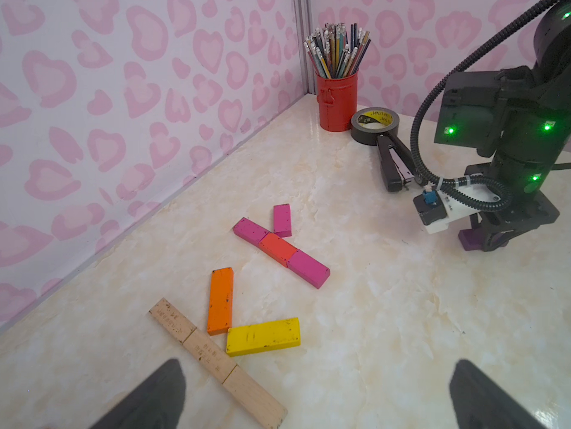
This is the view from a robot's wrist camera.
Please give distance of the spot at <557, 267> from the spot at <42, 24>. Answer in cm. Around 75.8 centimetres, point to point.
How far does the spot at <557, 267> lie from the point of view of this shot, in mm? Estimated at 343 millimetres.
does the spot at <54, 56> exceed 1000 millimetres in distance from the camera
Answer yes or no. No.
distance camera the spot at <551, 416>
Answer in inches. Estimated at 9.9 inches.
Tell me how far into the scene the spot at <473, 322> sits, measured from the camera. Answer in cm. Roughly 32.1 centimetres.
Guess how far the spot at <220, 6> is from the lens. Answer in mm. I'd estimate 568 millimetres.
